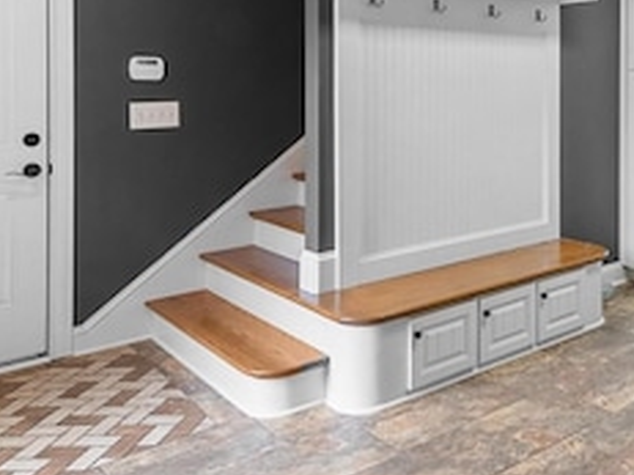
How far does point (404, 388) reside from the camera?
3045 millimetres

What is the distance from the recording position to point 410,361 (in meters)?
3.03

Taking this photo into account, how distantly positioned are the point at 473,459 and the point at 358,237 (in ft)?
3.57

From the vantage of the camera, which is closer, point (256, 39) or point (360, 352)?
point (360, 352)

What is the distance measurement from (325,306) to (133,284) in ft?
4.12

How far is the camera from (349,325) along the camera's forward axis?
2.92m

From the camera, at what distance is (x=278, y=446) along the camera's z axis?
283 cm

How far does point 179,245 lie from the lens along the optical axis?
4098mm

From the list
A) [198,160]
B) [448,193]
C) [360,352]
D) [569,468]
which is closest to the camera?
[569,468]

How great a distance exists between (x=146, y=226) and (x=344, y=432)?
5.42ft

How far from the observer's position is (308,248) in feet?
10.9

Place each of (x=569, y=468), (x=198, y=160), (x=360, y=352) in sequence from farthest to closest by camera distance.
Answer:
(x=198, y=160) → (x=360, y=352) → (x=569, y=468)

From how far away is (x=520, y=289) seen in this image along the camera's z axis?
10.7 feet

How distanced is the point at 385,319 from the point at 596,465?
92cm

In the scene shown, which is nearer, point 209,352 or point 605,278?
point 209,352

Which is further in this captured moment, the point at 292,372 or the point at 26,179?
the point at 26,179

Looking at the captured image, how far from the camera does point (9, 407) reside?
3.42m

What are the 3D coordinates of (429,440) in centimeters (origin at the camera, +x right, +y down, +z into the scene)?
(42, 69, 271)

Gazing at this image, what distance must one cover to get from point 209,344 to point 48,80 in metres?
1.41

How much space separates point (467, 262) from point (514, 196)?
449 mm

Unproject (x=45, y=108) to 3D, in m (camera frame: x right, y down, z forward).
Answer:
(-1.15, -0.61, 3.69)

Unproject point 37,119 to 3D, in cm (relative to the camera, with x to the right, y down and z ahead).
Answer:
(-118, -56, 369)

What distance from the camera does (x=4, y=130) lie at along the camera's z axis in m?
3.64
